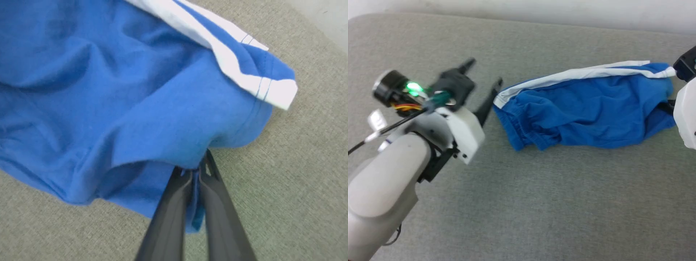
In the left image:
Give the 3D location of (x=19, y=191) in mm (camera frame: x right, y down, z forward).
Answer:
(-114, 45, 141)

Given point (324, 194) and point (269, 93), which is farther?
point (324, 194)

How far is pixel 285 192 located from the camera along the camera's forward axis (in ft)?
0.418

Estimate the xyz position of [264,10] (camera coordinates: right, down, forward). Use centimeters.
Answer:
(8.8, -11.8, 16.2)

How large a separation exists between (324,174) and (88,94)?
0.188 m

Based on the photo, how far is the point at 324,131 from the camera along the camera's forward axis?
13.6cm

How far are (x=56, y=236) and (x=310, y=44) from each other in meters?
0.268

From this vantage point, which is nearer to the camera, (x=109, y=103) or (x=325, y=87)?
(x=109, y=103)

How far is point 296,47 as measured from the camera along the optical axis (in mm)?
153

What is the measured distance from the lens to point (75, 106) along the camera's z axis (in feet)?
0.425

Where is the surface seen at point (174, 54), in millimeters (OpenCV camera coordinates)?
(1, -52, 123)

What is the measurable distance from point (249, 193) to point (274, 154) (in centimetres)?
3.7

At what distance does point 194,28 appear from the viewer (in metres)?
0.115

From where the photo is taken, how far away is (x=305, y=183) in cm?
12.8

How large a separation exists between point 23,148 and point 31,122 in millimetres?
18

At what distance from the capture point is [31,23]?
13.9cm

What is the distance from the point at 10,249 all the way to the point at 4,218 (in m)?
0.023

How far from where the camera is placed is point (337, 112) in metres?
0.139

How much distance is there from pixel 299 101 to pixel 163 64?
4.66 inches

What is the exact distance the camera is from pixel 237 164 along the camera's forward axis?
133mm

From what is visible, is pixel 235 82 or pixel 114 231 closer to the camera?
pixel 235 82
